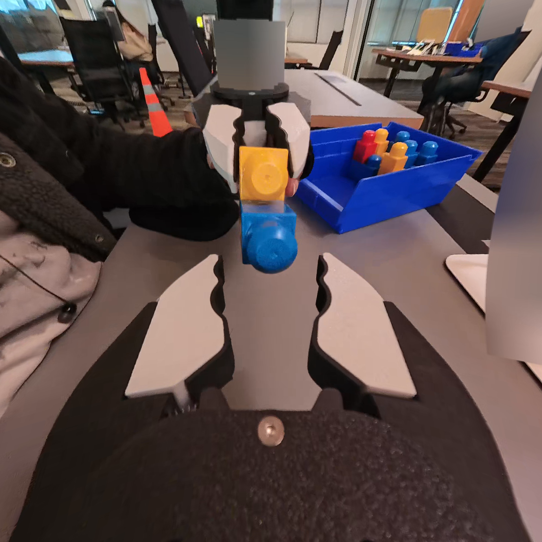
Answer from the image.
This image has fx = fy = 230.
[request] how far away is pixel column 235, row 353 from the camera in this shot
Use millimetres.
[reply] 241 mm
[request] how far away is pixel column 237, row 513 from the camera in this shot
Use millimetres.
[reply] 39 mm
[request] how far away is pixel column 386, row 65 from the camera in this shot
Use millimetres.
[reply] 2904 mm
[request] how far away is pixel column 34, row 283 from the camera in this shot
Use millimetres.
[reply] 228 mm
